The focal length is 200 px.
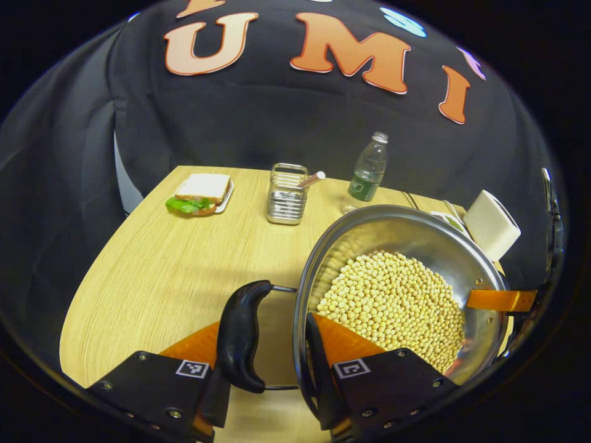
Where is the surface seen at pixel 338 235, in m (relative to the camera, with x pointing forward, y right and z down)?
(0.158, 0.035, 0.013)

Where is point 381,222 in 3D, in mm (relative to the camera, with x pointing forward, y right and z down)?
(189, 88, 1)

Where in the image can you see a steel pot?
(403, 234)

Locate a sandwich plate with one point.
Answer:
(200,194)

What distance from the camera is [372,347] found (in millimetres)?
80

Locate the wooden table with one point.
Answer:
(151, 277)

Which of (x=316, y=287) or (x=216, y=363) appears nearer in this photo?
(x=216, y=363)

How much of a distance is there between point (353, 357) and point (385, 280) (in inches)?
5.37

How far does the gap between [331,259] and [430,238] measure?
13.4 cm

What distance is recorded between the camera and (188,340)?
81 mm

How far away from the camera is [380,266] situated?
205mm

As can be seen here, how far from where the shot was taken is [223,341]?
82 mm

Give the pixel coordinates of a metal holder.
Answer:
[287, 197]

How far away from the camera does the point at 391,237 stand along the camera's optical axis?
0.683ft

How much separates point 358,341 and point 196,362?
0.087m

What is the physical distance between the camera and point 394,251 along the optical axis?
0.221 m

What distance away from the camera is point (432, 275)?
19.6 centimetres

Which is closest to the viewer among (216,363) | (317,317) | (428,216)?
(216,363)

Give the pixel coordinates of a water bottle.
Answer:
(368,169)

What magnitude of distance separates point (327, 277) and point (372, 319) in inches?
2.67

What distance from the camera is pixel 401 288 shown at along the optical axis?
0.185 m

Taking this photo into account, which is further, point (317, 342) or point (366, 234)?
point (366, 234)
